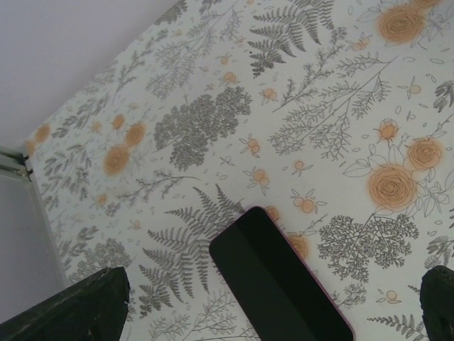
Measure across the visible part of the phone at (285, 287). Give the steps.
Actual size ≈ 6.9 cm
Opposite edges: (247, 316), (308, 271)
Apparent size = √((308 - 247)² + (316 - 271)²) = 76 px
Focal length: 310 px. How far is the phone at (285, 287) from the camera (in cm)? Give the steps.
Depth = focal length × actual size / apparent size = 310 × 6.9 / 76 = 28.1 cm
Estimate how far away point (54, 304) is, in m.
0.07
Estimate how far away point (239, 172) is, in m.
0.33
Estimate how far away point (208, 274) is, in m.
0.31
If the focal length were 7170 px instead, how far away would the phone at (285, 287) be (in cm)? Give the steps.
Depth = focal length × actual size / apparent size = 7170 × 6.9 / 76 = 651.0 cm
